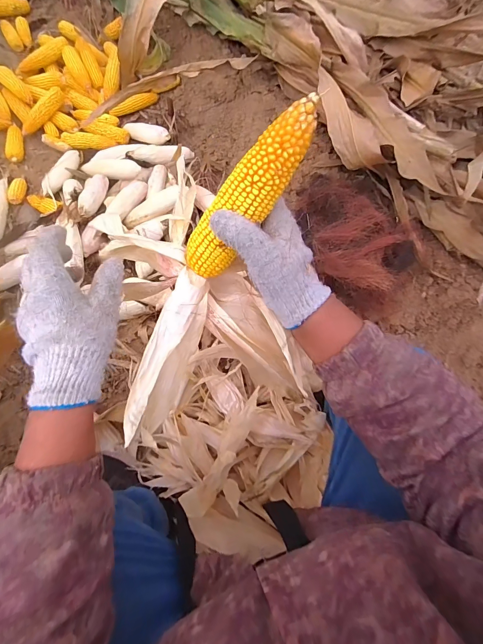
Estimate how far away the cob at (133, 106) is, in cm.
113.1
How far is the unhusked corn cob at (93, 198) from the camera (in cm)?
87.7
